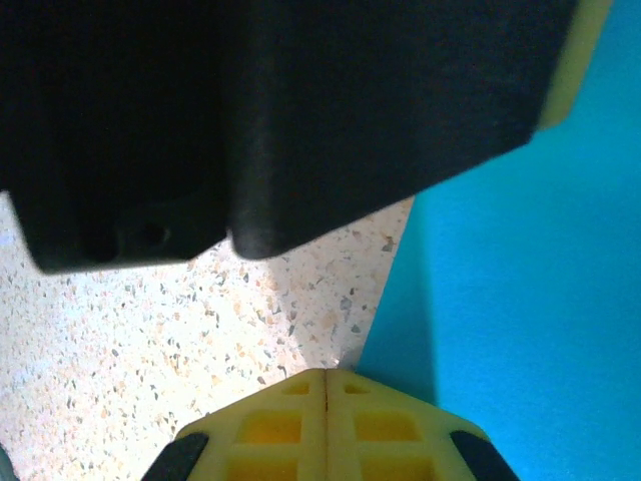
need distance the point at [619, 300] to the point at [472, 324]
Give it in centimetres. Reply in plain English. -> The vector from the point at [619, 300] to the point at [472, 324] has a length of 2.4 cm.
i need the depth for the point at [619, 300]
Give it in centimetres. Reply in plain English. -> The camera sees the point at [619, 300] at a depth of 6.4 cm.
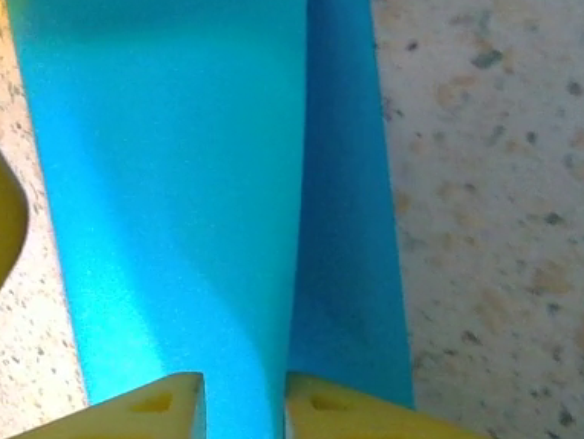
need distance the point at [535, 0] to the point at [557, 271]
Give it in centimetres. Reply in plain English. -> The vector from the point at [535, 0] to the point at [557, 271] has a length of 3.0 cm.
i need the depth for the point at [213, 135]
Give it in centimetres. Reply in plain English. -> The camera sees the point at [213, 135] at a depth of 9.9 cm.
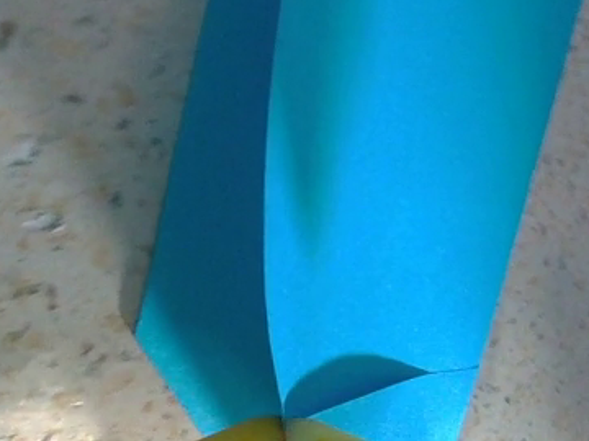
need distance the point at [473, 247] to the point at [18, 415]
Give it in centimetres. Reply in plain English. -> The vector from the point at [473, 247] to the point at [18, 415] has a length of 10.3 cm.
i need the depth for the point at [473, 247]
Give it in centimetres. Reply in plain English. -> The camera sees the point at [473, 247] at a depth of 15.1 cm.
